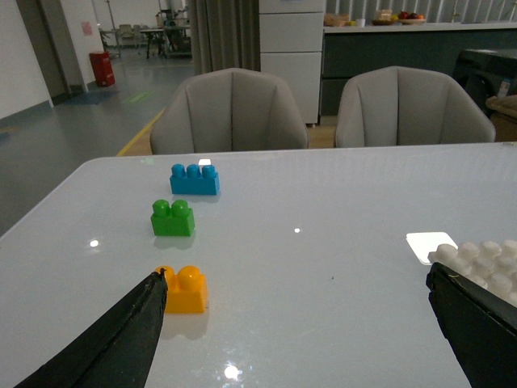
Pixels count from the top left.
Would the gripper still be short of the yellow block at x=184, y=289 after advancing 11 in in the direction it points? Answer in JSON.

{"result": false}

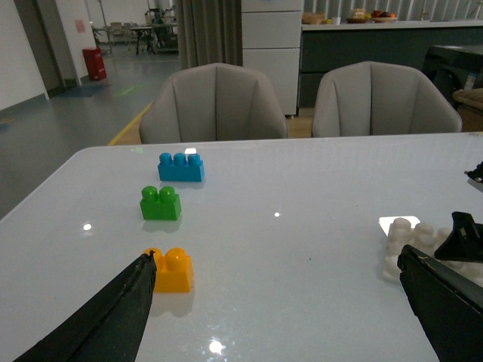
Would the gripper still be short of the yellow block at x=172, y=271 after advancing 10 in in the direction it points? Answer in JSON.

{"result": false}

